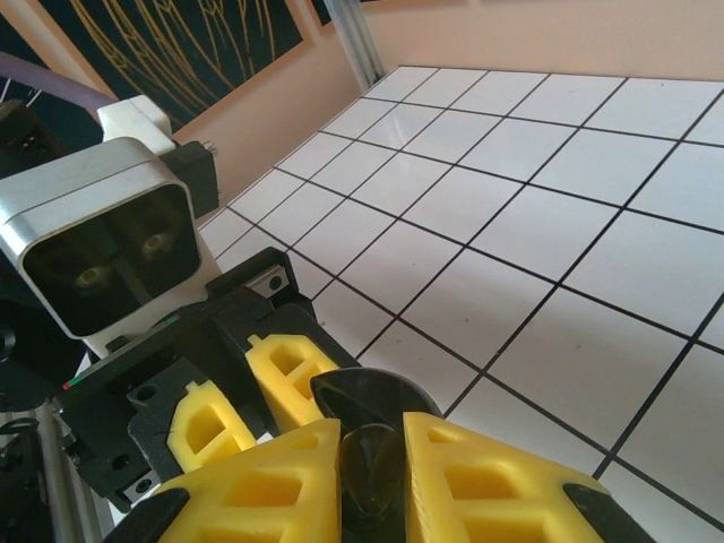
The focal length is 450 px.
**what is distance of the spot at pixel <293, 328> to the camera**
6.0in

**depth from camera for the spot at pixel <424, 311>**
15.9in

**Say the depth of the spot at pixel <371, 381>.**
4.5in

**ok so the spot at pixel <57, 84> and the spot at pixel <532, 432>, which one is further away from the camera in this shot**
The spot at pixel <532, 432>

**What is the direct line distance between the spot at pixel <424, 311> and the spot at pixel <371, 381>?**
11.6in

